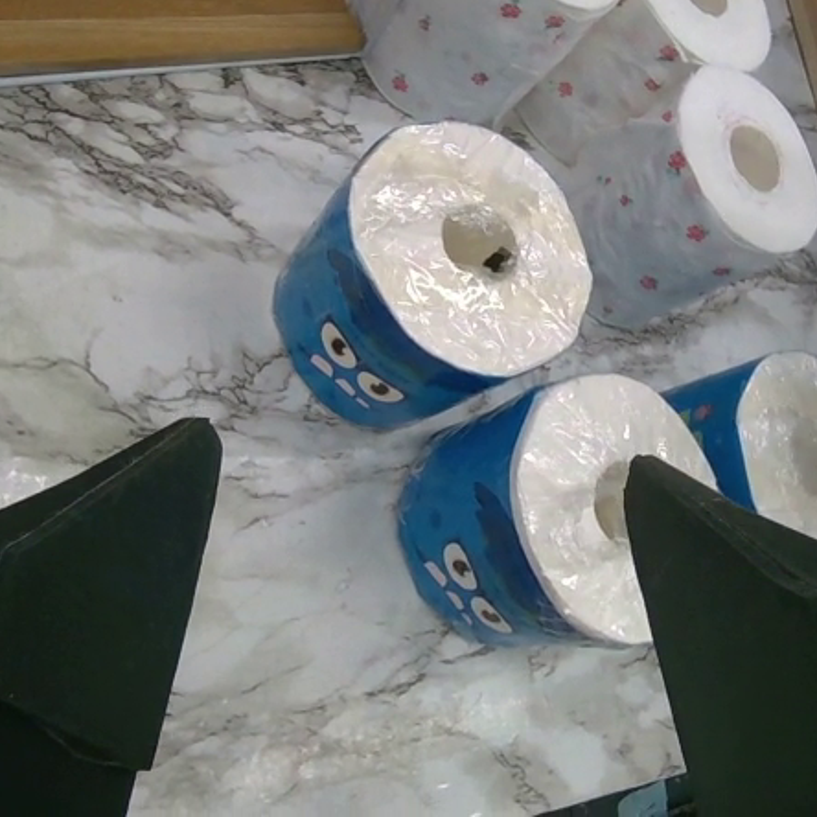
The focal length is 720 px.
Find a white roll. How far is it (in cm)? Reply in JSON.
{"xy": [494, 8], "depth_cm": 34.2}
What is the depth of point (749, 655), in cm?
8.7
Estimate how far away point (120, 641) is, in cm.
10.7
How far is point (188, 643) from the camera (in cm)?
29.0
